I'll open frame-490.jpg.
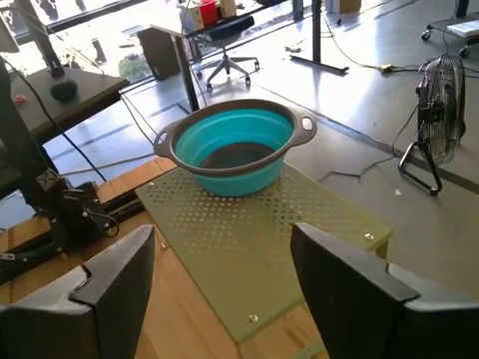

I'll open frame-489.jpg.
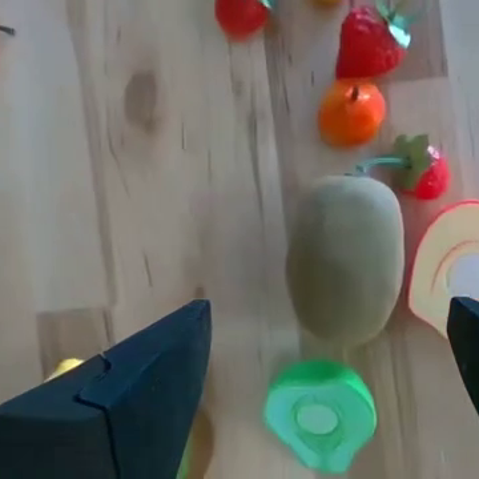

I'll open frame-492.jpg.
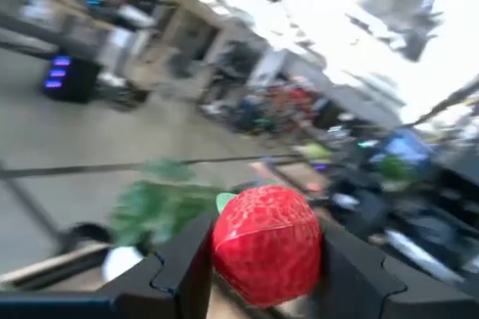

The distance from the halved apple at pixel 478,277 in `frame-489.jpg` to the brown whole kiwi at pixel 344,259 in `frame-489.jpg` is 0.058 m.
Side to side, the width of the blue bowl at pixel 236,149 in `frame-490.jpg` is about 0.203 m.
